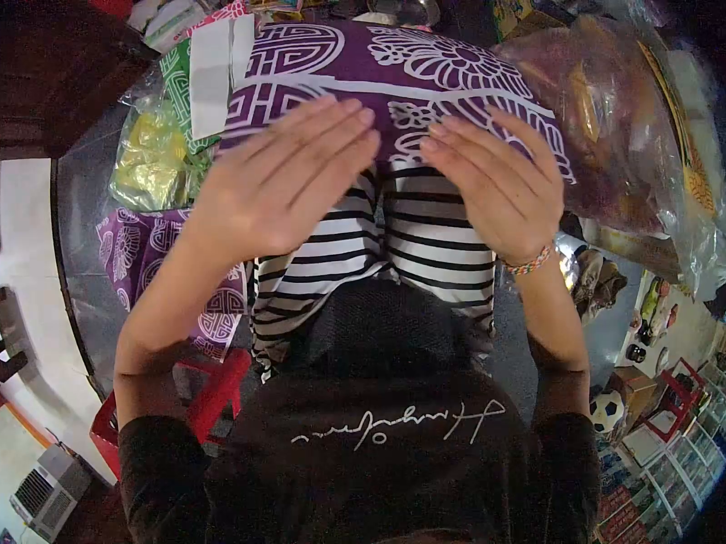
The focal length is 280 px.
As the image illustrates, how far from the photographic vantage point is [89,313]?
2.344 feet

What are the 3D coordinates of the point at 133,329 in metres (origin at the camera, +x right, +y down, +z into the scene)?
(-0.207, 0.052, 0.187)

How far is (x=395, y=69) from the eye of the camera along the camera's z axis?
7.51 inches

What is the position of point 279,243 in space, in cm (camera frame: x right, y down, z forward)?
(-4.3, -1.5, 13.9)

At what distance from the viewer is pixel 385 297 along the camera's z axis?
331 millimetres

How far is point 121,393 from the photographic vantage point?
0.177 m

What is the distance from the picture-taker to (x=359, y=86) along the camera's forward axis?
0.179 m

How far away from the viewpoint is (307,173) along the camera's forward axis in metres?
0.138

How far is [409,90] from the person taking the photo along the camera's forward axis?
0.185 meters

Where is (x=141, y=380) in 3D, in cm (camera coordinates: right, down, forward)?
(-20.7, 10.3, 18.7)

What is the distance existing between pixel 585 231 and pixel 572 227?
0.052 m

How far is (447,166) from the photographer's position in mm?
158

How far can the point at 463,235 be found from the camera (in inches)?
10.11
